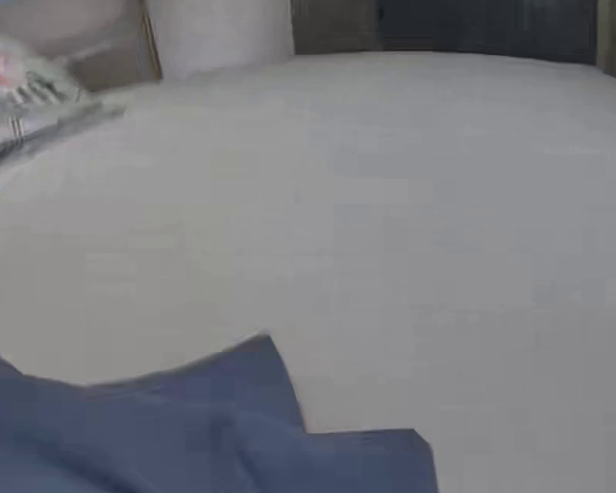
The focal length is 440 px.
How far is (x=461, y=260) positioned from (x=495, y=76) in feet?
2.360

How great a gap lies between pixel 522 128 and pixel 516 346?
1.239 ft

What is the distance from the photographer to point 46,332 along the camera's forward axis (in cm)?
22.1

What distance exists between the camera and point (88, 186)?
0.439 m

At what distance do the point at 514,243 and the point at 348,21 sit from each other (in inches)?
73.56

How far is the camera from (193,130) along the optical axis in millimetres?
573

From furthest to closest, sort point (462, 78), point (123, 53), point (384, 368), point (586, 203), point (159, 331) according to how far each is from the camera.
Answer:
1. point (123, 53)
2. point (462, 78)
3. point (586, 203)
4. point (159, 331)
5. point (384, 368)

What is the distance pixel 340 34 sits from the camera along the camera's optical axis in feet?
6.057

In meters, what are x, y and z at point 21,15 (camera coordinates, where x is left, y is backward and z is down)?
(1.162, -1.486, -1.065)

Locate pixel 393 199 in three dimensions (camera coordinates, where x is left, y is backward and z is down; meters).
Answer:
(-0.060, -0.313, -0.035)

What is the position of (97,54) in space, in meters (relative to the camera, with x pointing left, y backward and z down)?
(1.061, -2.056, -1.068)

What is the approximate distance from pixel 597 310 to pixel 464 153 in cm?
22.7

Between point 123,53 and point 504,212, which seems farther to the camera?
point 123,53

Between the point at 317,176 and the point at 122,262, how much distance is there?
16.9cm

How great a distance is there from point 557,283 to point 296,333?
14.3 centimetres

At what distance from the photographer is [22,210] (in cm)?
42.4

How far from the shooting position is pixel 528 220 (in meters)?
0.274

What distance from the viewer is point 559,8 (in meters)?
2.262

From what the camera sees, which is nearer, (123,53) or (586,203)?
(586,203)

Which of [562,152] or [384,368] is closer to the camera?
[384,368]

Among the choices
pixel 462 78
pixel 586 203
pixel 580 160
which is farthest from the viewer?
pixel 462 78

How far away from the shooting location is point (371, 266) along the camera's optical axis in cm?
24.0

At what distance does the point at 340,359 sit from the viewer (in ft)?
0.598
